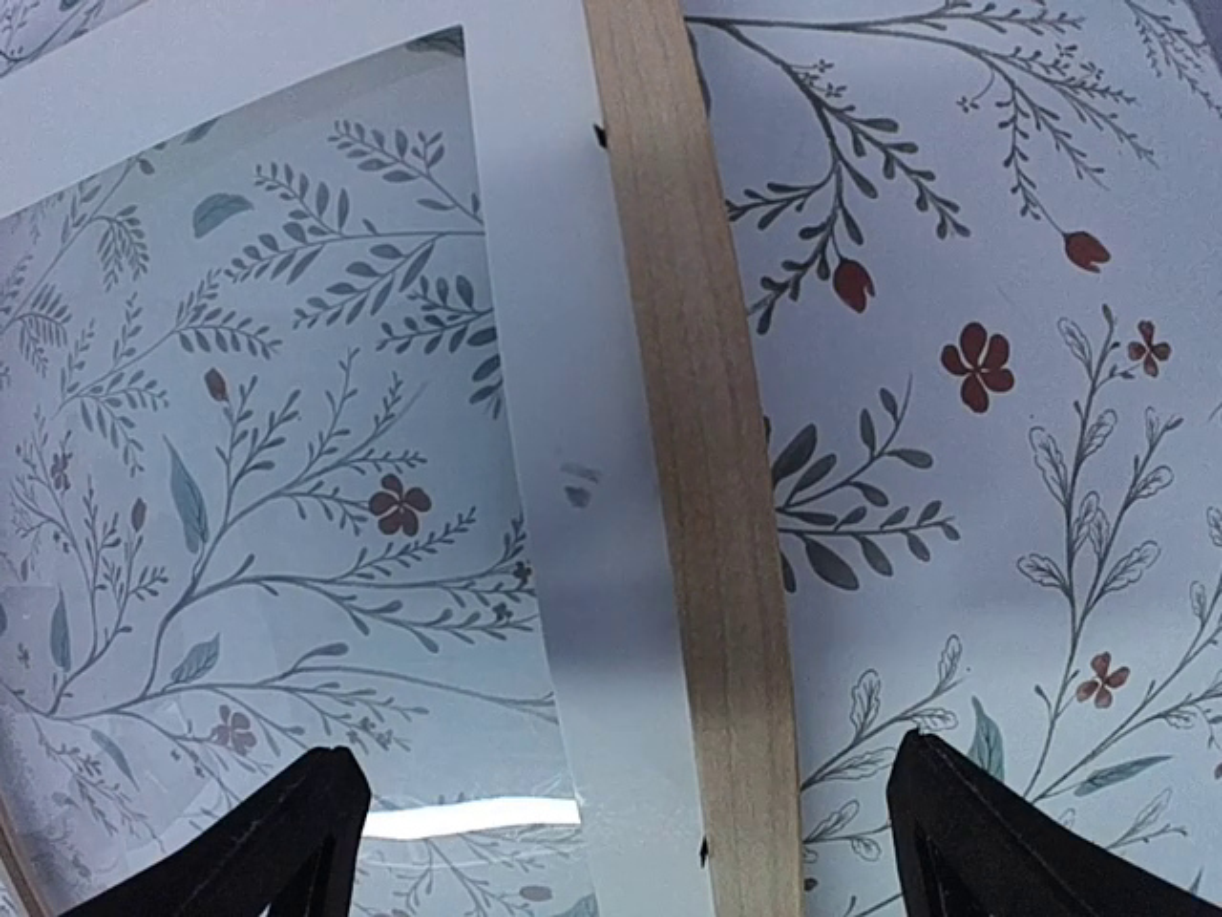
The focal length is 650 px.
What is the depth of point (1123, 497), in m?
0.112
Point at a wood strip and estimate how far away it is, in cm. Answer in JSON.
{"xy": [694, 333], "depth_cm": 10.2}
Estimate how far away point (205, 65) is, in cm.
14.1
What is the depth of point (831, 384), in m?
0.123
